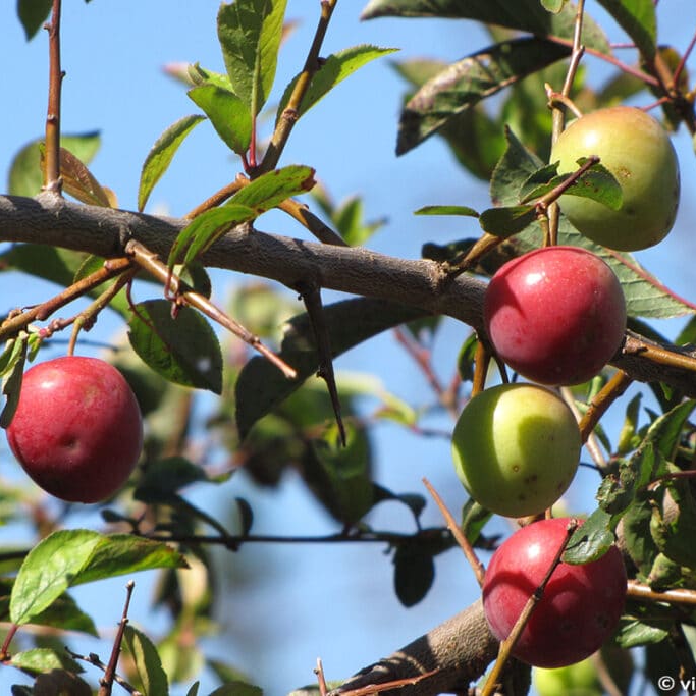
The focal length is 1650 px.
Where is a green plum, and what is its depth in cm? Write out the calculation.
Location: (516, 448)
Edges: (511, 517), (521, 383)
Size in the image = sqrt((521 - 511)^2 + (517 - 383)^2) = 134 px
True size: about 3.0 cm
Distance = focal length * true size / size in the image = 1650 * 3.0 / 134 = 36.9 cm
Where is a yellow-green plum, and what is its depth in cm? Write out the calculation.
Location: (633, 173)
Edges: (604, 109), (642, 249)
Size in the image = sqrt((642 - 604)^2 + (249 - 109)^2) = 145 px
True size: about 3.2 cm
Distance = focal length * true size / size in the image = 1650 * 3.2 / 145 = 36.4 cm
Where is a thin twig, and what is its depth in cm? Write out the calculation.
Location: (203, 304)
Edges: (127, 246), (295, 375)
Size in the image = sqrt((295 - 127)^2 + (375 - 246)^2) = 212 px
True size: about 3.9 cm
Distance = focal length * true size / size in the image = 1650 * 3.9 / 212 = 30.4 cm
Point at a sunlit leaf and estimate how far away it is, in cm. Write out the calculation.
Location: (163, 156)
Edges: (137, 209), (192, 115)
Size in the image = sqrt((192 - 137)^2 + (209 - 115)^2) = 109 px
True size: about 2.4 cm
Distance = focal length * true size / size in the image = 1650 * 2.4 / 109 = 36.3 cm
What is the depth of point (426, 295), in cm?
35.1
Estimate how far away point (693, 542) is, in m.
0.398
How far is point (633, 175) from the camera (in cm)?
36.7
